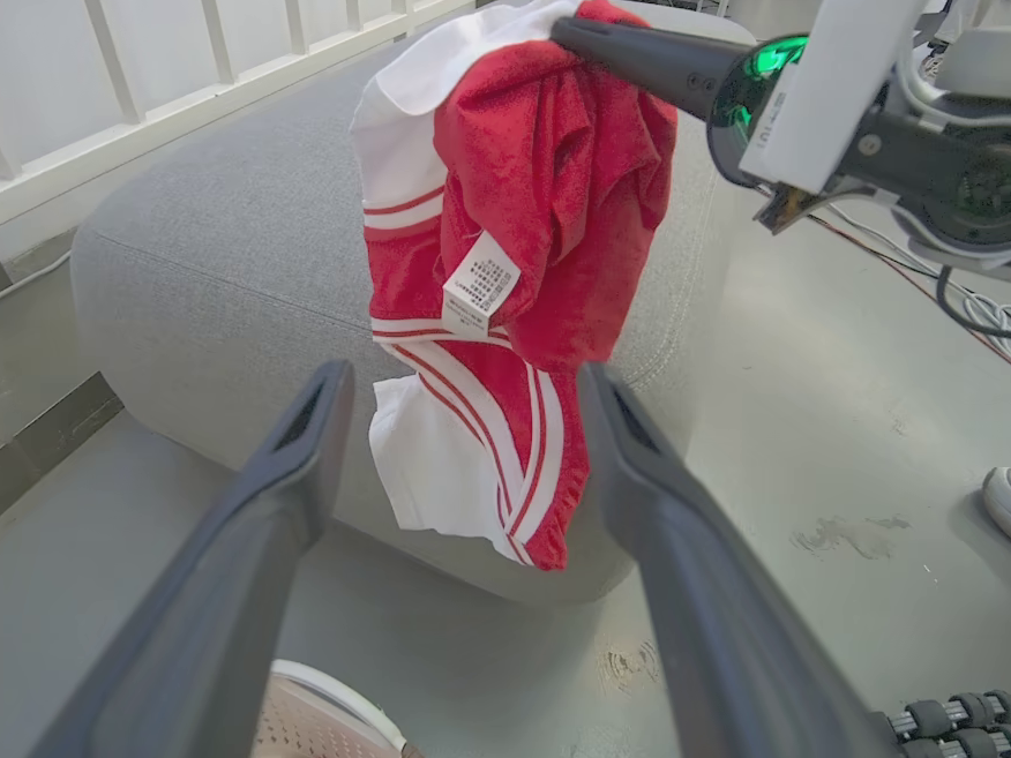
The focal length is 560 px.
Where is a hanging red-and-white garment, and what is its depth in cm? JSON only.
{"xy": [562, 182], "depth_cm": 21.7}
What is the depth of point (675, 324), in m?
0.39
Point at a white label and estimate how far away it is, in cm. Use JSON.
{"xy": [481, 286], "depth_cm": 22.1}
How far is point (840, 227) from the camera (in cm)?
116.2
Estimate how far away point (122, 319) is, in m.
0.46
